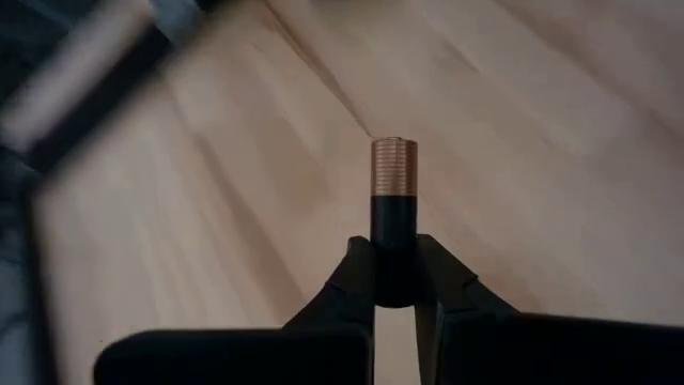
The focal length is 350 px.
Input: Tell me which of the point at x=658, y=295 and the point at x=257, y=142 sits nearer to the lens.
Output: The point at x=658, y=295
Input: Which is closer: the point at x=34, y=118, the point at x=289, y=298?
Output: The point at x=289, y=298
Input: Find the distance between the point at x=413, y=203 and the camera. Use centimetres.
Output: Around 10.2 centimetres
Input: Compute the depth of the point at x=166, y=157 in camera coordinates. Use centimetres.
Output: Around 37.0 centimetres
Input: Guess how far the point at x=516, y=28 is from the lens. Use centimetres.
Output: Around 24.7 centimetres
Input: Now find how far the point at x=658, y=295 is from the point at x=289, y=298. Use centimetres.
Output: Around 22.7 centimetres
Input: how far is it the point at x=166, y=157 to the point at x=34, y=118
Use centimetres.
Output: Around 29.4 centimetres
